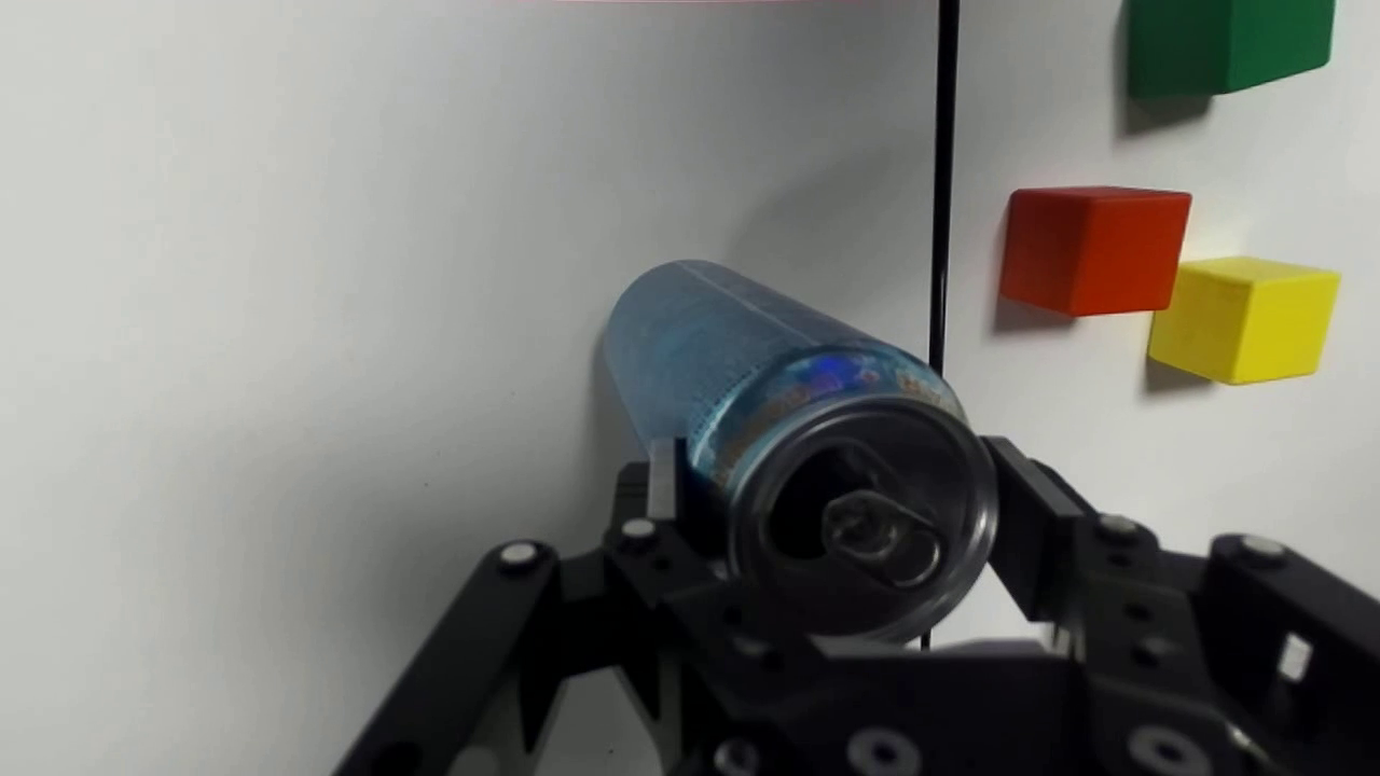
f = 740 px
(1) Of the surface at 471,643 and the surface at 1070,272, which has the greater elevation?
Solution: surface at 471,643
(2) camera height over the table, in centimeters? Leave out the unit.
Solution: 30.5
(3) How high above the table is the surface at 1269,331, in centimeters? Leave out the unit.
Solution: 4.8
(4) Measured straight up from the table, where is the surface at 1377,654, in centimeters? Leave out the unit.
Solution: 25.0
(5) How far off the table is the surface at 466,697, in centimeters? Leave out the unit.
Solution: 23.2
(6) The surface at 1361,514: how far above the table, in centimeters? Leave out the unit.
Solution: 0.0
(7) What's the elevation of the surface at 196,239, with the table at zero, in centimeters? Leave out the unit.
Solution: 0.0
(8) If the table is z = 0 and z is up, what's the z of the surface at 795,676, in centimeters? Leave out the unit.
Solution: 24.3
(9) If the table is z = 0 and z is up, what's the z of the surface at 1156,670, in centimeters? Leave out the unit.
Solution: 25.2
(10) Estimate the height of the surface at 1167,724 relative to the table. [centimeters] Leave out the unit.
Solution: 26.0
